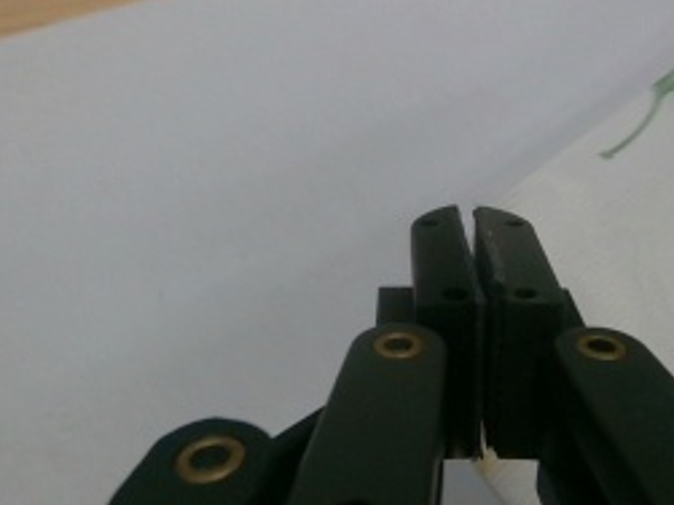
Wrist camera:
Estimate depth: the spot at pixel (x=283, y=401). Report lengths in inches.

Somewhere near 5.8 inches.

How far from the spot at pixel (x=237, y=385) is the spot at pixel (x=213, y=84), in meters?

It's about 0.103 meters.

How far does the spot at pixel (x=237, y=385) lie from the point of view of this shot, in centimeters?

14.9 centimeters from the camera.

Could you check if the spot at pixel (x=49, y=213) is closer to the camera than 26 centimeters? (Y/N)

Y

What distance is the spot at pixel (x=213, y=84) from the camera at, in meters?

I'd estimate 0.200 meters.

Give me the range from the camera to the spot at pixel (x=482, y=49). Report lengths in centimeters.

Approximately 20.7 centimeters.

